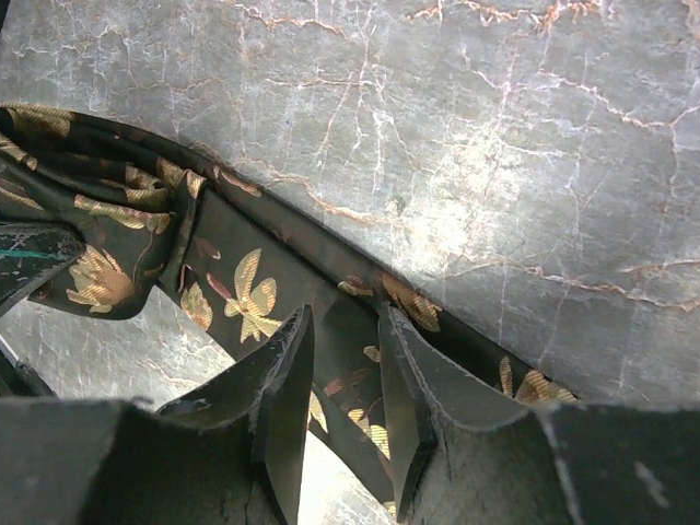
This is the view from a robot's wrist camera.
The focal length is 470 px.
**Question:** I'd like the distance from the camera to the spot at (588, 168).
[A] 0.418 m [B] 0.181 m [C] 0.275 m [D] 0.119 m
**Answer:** D

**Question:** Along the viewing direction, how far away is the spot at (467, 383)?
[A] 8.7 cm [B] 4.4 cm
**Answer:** A

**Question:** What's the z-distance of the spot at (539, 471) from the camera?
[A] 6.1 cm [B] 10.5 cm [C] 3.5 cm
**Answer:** C

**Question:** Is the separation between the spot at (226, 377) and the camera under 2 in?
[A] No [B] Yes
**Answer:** A

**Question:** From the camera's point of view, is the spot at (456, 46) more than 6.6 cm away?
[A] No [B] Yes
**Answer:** B

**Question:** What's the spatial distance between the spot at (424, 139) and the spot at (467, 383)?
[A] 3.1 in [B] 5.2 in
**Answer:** A

